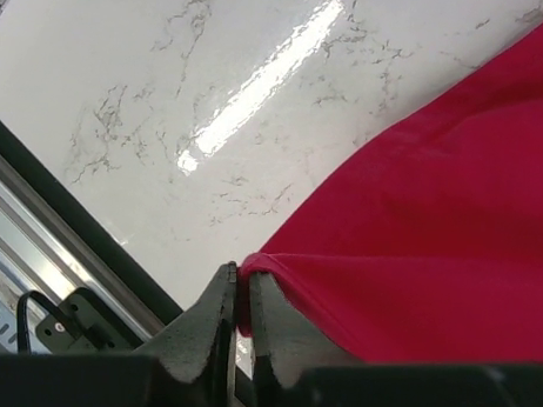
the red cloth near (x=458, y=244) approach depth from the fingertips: 0.054 m
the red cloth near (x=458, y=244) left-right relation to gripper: right
